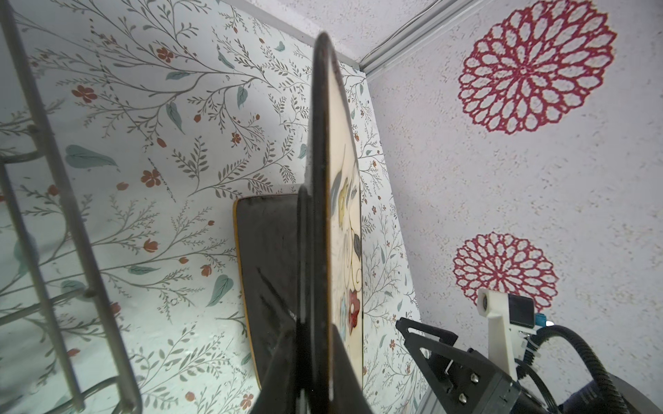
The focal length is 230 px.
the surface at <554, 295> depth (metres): 0.441
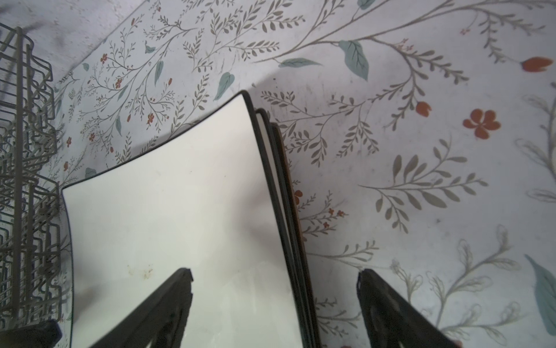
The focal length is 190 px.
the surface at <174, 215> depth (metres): 0.151
